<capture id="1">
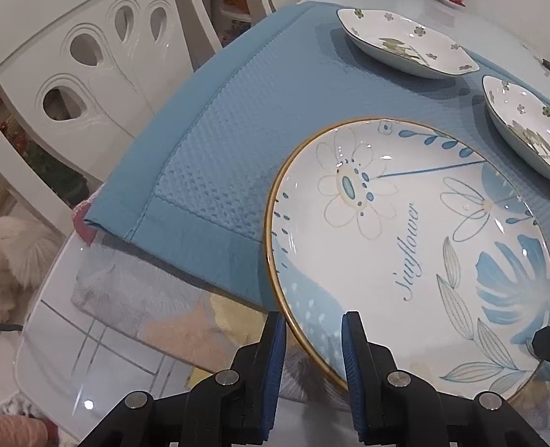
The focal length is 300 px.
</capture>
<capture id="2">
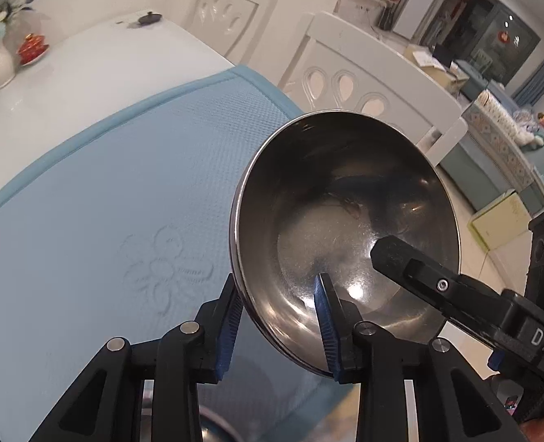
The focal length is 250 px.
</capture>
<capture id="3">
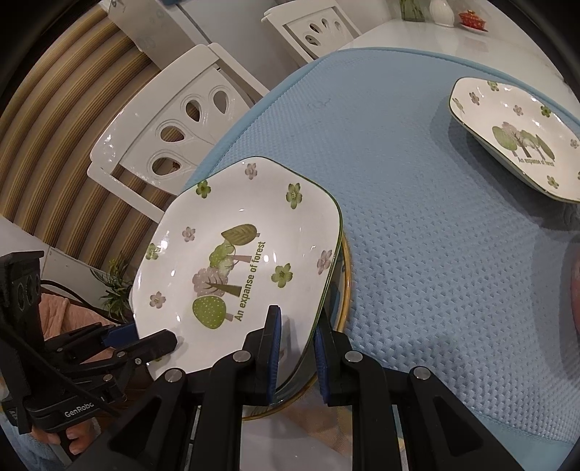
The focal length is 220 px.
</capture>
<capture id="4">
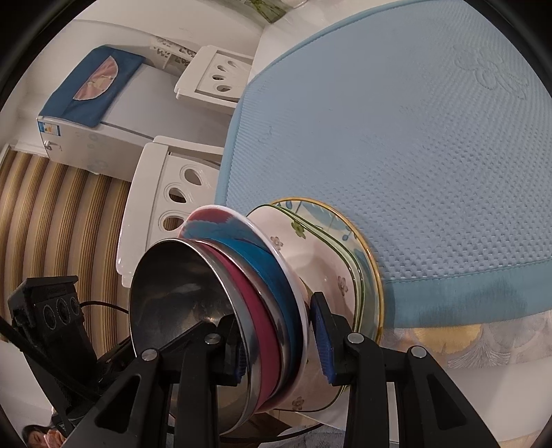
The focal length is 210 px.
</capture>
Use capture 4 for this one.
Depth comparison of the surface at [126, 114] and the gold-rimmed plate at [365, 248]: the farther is the surface at [126, 114].
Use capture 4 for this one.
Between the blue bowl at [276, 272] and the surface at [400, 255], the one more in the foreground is the blue bowl at [276, 272].
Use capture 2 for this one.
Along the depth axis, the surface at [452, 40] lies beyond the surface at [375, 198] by 2513 mm.
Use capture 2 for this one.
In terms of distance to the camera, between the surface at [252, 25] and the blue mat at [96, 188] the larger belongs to the surface at [252, 25].
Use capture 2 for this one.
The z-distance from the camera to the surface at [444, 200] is 107 mm.
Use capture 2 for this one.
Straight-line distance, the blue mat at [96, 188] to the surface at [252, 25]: 526 mm.
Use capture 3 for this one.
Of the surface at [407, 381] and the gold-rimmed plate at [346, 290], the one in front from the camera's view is the surface at [407, 381].
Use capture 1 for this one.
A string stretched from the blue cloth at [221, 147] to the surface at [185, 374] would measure 148 mm.
